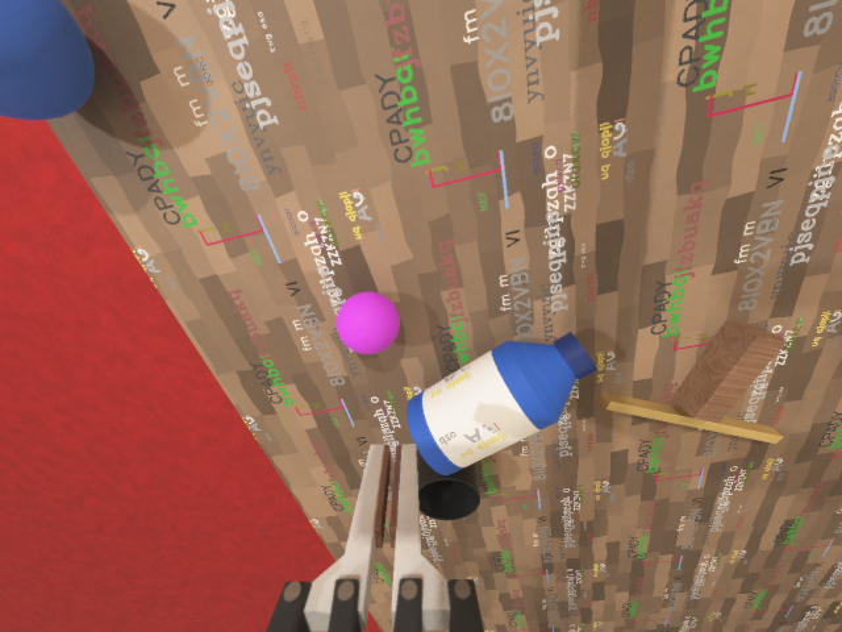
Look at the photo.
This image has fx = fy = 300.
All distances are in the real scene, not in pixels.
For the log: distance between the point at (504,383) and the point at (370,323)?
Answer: approximately 93 mm
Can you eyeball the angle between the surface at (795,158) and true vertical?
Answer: approximately 90°
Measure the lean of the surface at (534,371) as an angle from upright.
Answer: approximately 33°
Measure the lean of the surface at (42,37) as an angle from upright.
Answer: approximately 13°
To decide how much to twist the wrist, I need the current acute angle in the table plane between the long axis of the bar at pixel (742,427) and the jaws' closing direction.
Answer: approximately 14°
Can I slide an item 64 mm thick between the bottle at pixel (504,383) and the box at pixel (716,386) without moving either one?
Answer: yes
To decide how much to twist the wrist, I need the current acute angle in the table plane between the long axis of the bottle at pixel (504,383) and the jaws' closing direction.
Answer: approximately 37°
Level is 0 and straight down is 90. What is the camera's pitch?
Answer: approximately 64°
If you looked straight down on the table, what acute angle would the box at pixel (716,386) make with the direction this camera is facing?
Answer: approximately 8°
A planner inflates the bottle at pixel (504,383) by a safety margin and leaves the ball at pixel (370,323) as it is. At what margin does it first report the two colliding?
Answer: approximately 48 mm
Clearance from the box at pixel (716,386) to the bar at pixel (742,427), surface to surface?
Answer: approximately 9 mm
